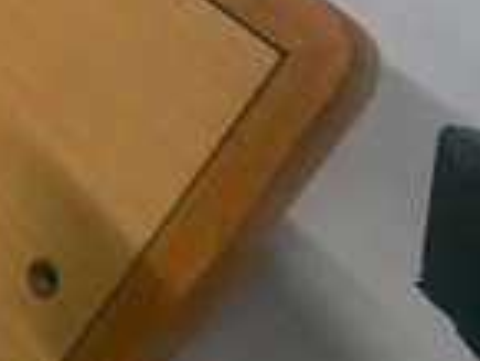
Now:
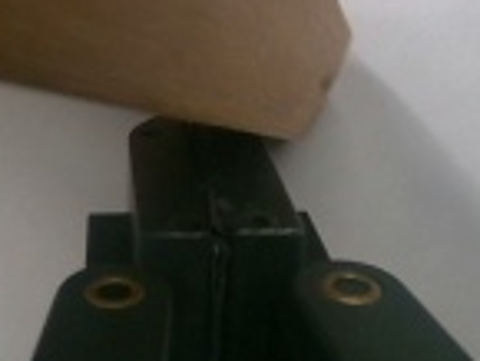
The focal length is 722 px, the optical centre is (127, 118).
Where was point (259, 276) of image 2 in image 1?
on the gripper
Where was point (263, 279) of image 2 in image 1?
on the gripper
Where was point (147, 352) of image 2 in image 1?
on the gripper
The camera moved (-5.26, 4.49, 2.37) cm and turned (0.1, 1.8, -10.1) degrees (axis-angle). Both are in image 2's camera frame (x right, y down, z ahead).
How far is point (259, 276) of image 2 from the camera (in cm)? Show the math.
Match in image 1: it moves with the camera, so can't triangulate
Depth by eye ≈ 7.5 cm
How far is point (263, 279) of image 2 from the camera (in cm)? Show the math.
Match in image 1: it moves with the camera, so can't triangulate
Depth by eye ≈ 7.5 cm
